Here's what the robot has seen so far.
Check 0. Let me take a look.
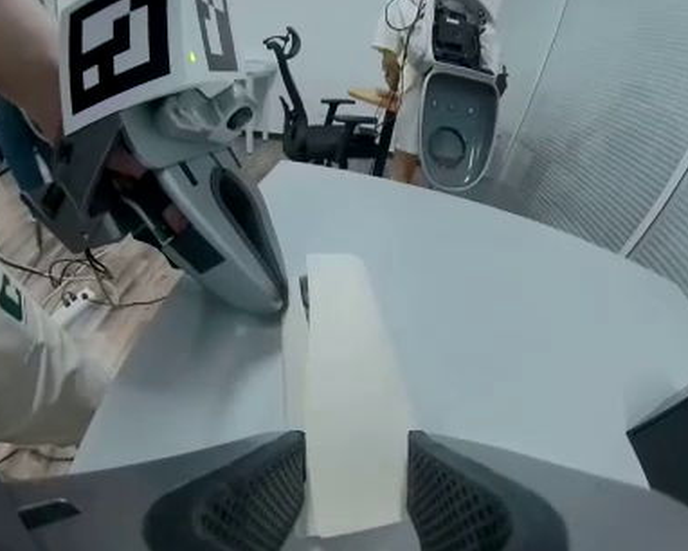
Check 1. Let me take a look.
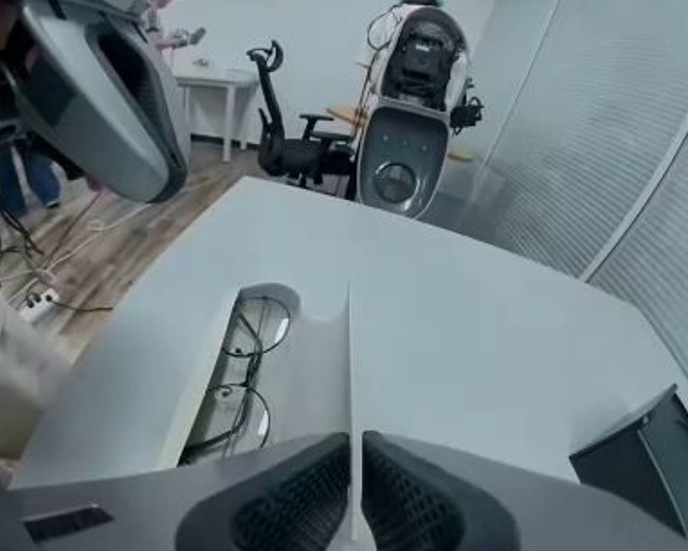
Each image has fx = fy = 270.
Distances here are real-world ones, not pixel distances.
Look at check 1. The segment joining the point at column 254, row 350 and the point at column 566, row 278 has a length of 62.6cm.
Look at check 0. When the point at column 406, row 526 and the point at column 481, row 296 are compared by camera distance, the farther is the point at column 481, row 296.
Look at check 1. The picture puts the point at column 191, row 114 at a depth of 253.5cm.
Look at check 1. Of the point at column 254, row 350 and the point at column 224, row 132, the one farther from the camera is the point at column 224, row 132.
